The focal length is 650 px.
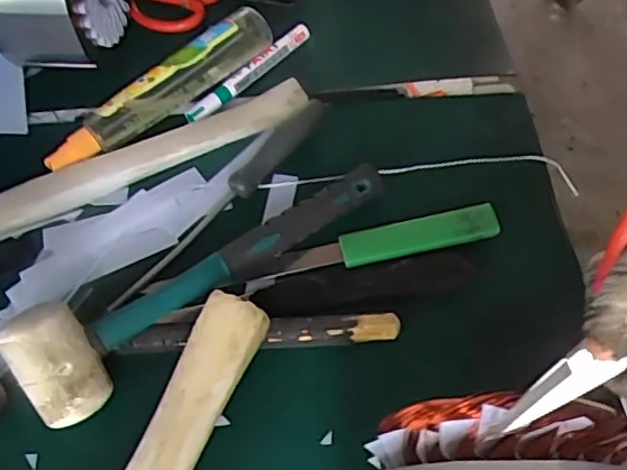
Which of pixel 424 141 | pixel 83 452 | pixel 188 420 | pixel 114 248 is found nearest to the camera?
pixel 188 420

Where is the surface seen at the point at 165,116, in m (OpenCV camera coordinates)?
(-0.123, -0.099, 0.538)

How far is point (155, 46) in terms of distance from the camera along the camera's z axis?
58.3 centimetres

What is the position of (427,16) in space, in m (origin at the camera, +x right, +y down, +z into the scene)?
(0.138, -0.264, 0.783)

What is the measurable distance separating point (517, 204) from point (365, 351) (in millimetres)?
166

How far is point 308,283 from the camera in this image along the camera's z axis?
1.518 feet

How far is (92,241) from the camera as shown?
0.50 meters

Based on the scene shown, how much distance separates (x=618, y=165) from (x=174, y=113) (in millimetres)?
1058

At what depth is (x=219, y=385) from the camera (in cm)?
39.0

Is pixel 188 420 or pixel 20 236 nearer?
pixel 188 420

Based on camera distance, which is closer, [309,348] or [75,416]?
[75,416]

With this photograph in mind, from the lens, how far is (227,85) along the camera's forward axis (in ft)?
1.80

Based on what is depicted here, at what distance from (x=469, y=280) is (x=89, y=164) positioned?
306 millimetres

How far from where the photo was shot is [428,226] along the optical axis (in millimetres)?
482

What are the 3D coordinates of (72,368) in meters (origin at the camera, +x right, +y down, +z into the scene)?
(-0.148, 0.082, 0.394)

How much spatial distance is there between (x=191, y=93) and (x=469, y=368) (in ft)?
1.05

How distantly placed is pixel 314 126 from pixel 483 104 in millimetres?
149

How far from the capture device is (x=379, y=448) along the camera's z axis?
1.049ft

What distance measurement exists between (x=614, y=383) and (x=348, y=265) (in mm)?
231

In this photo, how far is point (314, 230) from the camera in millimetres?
480

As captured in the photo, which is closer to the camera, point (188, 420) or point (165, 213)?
point (188, 420)

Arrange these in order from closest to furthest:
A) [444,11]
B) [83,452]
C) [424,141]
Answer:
[83,452], [424,141], [444,11]

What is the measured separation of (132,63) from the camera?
57.0 cm
